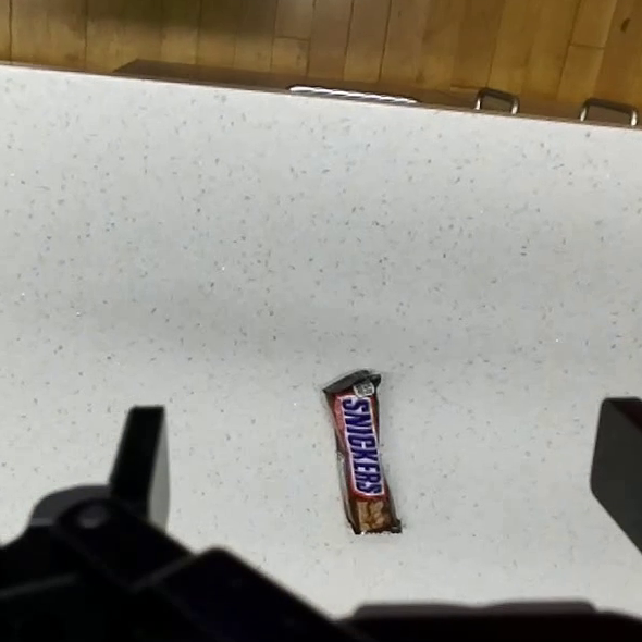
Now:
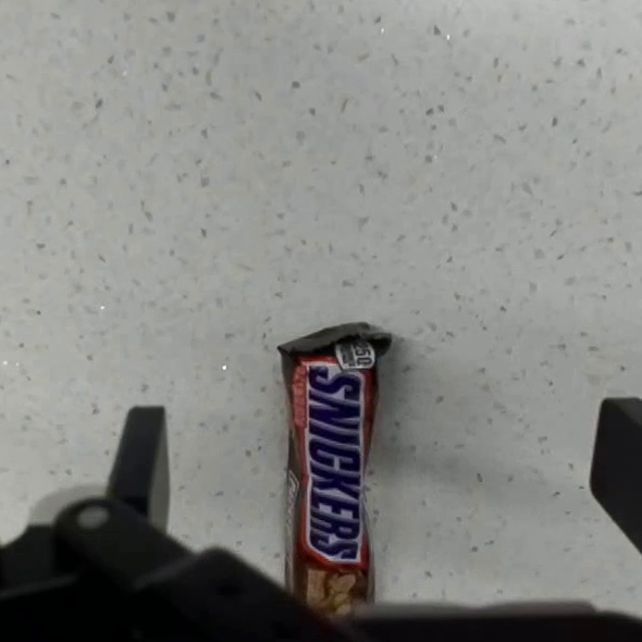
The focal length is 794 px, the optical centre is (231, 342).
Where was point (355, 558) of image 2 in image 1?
[382, 493]
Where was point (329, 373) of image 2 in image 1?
[352, 401]
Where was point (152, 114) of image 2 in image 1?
[240, 285]
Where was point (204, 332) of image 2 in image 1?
[281, 387]
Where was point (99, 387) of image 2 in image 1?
[229, 425]
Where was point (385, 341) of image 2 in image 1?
[378, 379]
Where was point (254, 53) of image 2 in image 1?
[287, 249]
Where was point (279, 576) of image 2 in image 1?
[341, 509]
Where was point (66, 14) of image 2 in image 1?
[191, 246]
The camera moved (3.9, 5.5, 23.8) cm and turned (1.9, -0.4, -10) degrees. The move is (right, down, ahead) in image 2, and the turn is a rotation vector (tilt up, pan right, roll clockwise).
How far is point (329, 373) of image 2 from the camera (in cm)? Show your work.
In image 1: (352, 401)
Lens distortion: small
Corrected for the turn = (352, 401) rotated by (-1.9, 0.4, 10) degrees = (344, 448)
Parallax in y = 448 - 373 = 75 px
Pixels from centre = 448 - 342 = 106 px
Depth = (focal length * move down - pixels from centre * move ahead) / parallax = (794 * 5.5 - 106 * 23.8) / 75 = (4367 - 2522.8) / 75 = 1844.2 / 75 = 24.6 cm
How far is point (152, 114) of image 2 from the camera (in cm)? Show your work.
In image 1: (240, 285)
Lens distortion: small
Corrected for the turn = (240, 285) rotated by (-1.9, 0.4, 10) degrees = (253, 314)
Parallax in y = 314 - 114 = 200 px
Pixels from centre = 314 - 342 = -28 px
Depth = (focal length * move down - pixels from centre * move ahead) / parallax = (794 * 5.5 - (-28) * 23.8) / 200 = (4367 - (-666.4)) / 200 = 5033.4 / 200 = 25.2 cm
